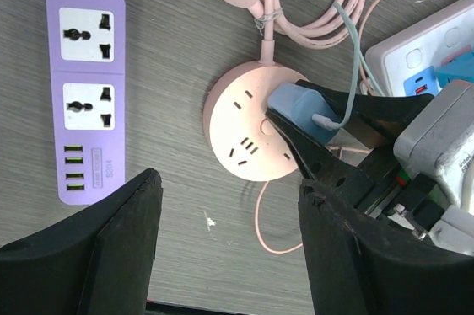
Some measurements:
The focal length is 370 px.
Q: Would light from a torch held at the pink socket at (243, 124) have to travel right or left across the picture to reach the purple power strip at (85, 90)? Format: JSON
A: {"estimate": "left"}
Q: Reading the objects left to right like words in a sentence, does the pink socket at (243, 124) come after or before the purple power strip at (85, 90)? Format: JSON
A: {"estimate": "after"}
